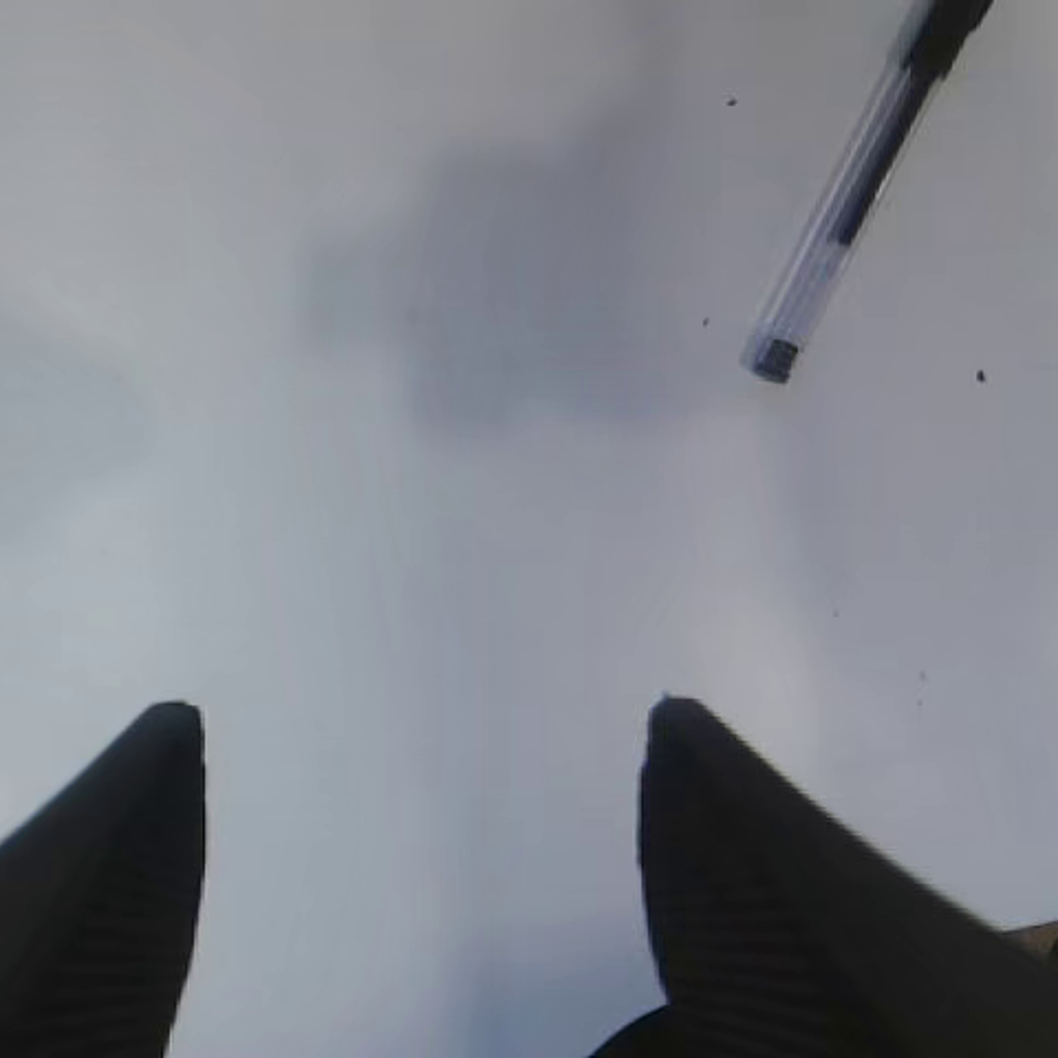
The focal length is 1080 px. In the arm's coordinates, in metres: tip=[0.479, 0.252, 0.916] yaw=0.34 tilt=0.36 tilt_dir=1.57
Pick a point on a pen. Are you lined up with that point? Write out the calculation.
Pen: pixel (911, 82)
Where the gripper would land: (341, 605)
Gap right in the picture ≈ 0.138 m
Gap up in the picture ≈ 0.128 m
Picture right, in the arm's axes = (cos(yaw), sin(yaw)) = (cos(0.34), sin(0.34)) = (0.943, 0.333)
Picture up, in the arm's axes = (-sin(yaw), cos(yaw)) = (-0.333, 0.943)
Move = gap right × picture right + gap up × picture up = 0.138 × (0.943, 0.333) + 0.128 × (-0.333, 0.943) = (0.088, 0.167) m
Target = tip + move = (0.479, 0.252) + (0.088, 0.167) = (0.567, 0.419) m
Distance to move = √(0.088² + 0.167²) = 0.189 m
Lined up (within 0.02 m)? 0.189 ≥ 0.02, so no
